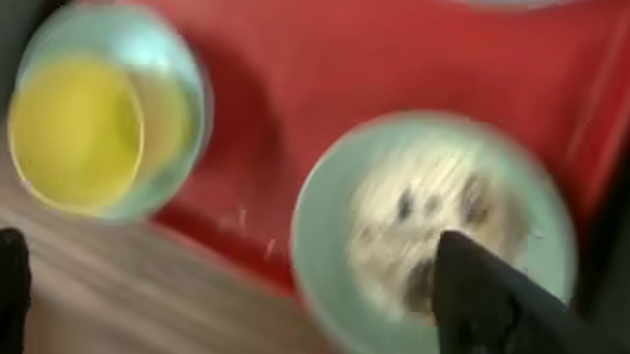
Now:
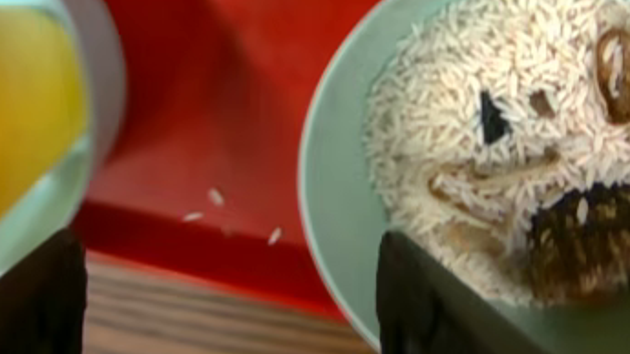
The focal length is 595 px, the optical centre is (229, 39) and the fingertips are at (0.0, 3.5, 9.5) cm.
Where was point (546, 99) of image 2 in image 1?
[435, 202]
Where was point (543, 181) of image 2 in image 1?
[423, 247]
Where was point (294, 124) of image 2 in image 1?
[300, 182]
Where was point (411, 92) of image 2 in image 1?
[368, 181]
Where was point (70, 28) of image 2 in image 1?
[191, 94]
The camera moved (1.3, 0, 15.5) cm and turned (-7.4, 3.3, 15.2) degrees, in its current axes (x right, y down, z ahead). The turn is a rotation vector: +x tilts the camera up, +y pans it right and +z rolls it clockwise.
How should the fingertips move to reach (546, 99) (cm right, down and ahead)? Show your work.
In image 1: (435, 202)
Lens distortion: small
Without the rotation = (435, 202) rotated by (7.4, -3.3, -15.2) degrees = (418, 68)
Disparity in x = 418 − 546 = -128 px
Pixels from centre = 418 − 229 = 189 px
Depth = (focal length × move right − pixels from centre × move ahead) ÷ disparity = (595 × 1.3 − 189 × 15.5) ÷ (-128) = (773.5 − 2929.5) ÷ (-128) = -2156 ÷ (-128) = 16.8 cm
Right of the camera = (x − centre x) × depth ÷ focal length = (546 − 229) × 16.8 ÷ 595 = 9.0 cm
Down from the camera = (y − centre y) × depth ÷ focal length = (99 − 39) × 16.8 ÷ 595 = 1.7 cm
From the fingertips = (right, down, depth) − fingertips = (9.0, 1.7, 16.8) − (0.0, 3.5, 9.5) = (9.0, -1.8, 7.3) cm
Between the fingers? no
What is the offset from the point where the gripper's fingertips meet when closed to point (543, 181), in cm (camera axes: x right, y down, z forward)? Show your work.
In image 1: (423, 247)
Lens distortion: small
Without the rotation = (423, 247) rotated by (7.4, -3.3, -15.2) degrees = (416, 112)
Disparity in x = 416 − 543 = -127 px
Pixels from centre = 416 − 229 = 187 px
Depth = (focal length × move right − pixels from centre × move ahead) ÷ disparity = (595 × 1.3 − 187 × 15.5) ÷ (-127) = (773.5 − 2898.5) ÷ (-127) = -2125 ÷ (-127) = 16.7 cm
Right of the camera = (x − centre x) × depth ÷ focal length = (543 − 229) × 16.7 ÷ 595 = 8.8 cm
Down from the camera = (y − centre y) × depth ÷ focal length = (181 − 39) × 16.7 ÷ 595 = 4.0 cm
From the fingertips = (right, down, depth) − fingertips = (8.8, 4.0, 16.7) − (0.0, 3.5, 9.5) = (8.8, 0.5, 7.2) cm
Between the fingers? no
